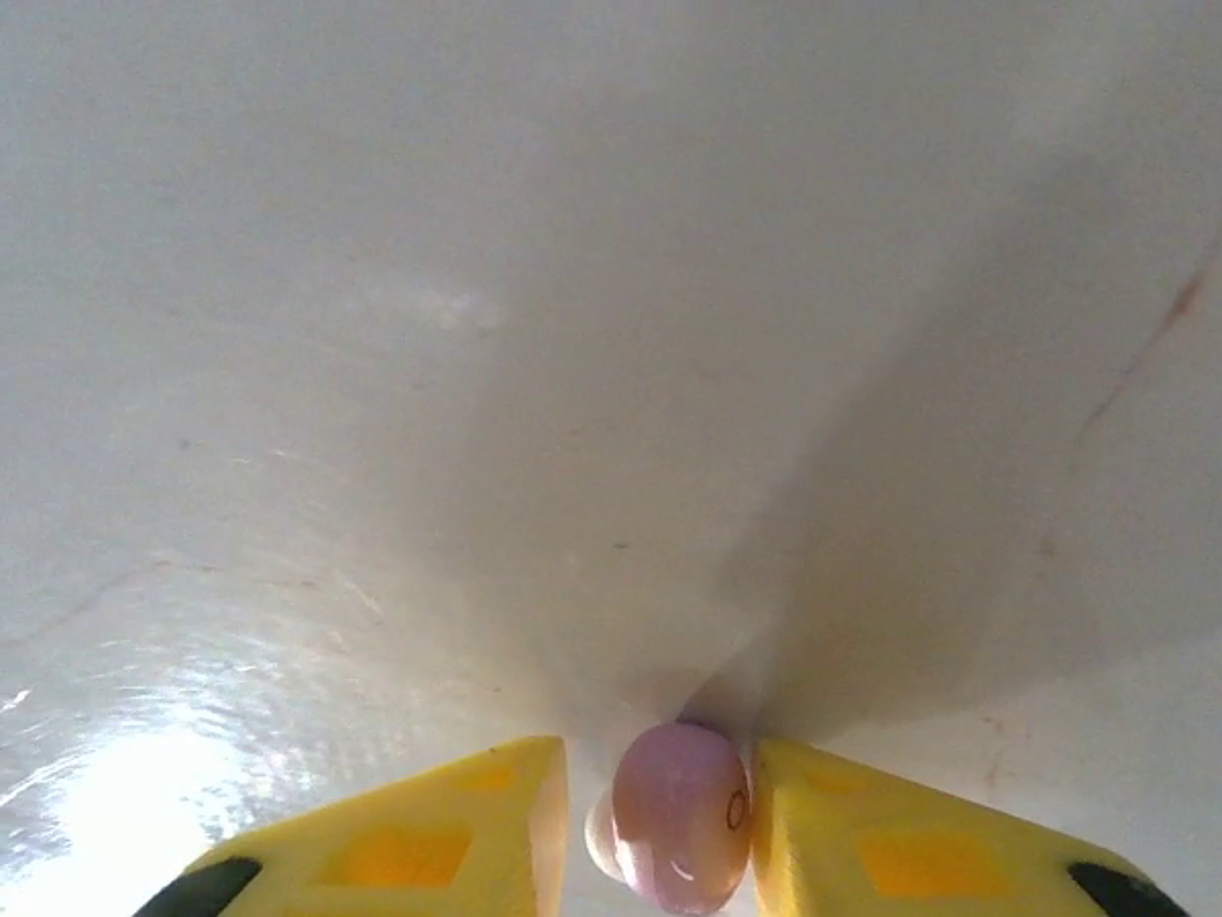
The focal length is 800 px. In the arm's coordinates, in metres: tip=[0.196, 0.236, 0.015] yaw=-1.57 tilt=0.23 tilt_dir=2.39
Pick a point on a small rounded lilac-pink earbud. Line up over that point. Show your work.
Small rounded lilac-pink earbud: pixel (667, 830)
Going straight down, the gripper lands at: (659, 775)
Offset right in the picture ~ 0.002 m
Offset up in the picture ~ 0.003 m
Picture right, in the arm's axes = (cos(yaw), sin(yaw)) = (cos(-1.57), sin(-1.57)) = (0.001, -1.000)
Picture up, in the arm's axes = (-sin(yaw), cos(yaw)) = (1.000, 0.001)
Move = offset right * picture right + offset up * picture up = 0.002 * (0.001, -1.000) + 0.003 * (1.000, 0.001) = (0.003, -0.002) m
Target = tip + move = (0.196, 0.236) + (0.003, -0.002) = (0.199, 0.234) m
Length of the move = sqrt(0.003**2 + (-0.002)**2) = 0.004 m
Lined up before moving (within 0.02 m)? 0.004 < 0.02, so yes
